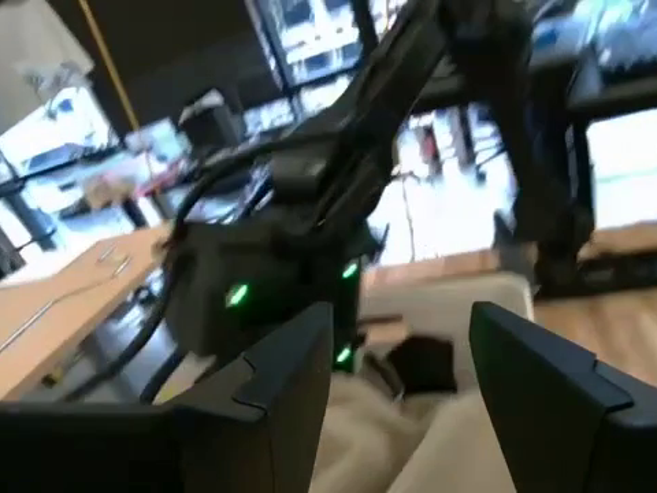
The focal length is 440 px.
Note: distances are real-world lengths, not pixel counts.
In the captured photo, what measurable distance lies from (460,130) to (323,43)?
1.242 metres

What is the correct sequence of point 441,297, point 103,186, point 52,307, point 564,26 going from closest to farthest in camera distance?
point 441,297, point 564,26, point 52,307, point 103,186

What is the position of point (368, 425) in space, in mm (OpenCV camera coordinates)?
(28, 122, 301)

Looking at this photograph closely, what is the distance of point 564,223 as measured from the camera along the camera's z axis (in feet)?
1.824

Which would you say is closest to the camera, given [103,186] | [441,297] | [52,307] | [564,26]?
[441,297]

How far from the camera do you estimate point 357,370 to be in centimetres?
30.5

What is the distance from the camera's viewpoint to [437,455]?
0.276 metres

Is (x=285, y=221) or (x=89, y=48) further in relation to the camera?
(x=89, y=48)

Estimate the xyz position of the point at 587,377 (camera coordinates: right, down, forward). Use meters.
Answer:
(0.039, 0.020, 0.064)

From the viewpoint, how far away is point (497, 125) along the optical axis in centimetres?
47.0

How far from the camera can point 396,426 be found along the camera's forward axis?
1.002 ft

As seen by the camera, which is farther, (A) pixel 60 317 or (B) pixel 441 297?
(A) pixel 60 317

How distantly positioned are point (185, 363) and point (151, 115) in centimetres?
397.9

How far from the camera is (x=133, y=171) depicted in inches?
88.95

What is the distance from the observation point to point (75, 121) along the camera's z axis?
3.866 m

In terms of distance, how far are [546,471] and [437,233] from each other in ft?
8.492

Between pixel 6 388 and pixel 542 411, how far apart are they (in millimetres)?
1003

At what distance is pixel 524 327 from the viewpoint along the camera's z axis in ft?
0.276

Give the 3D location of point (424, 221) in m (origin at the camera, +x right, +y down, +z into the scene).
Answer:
(0.609, -0.159, 2.754)

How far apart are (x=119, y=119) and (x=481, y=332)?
14.065ft

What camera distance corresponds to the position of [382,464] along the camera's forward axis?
28.1cm

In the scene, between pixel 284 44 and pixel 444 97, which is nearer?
pixel 444 97

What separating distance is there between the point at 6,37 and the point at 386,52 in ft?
14.575
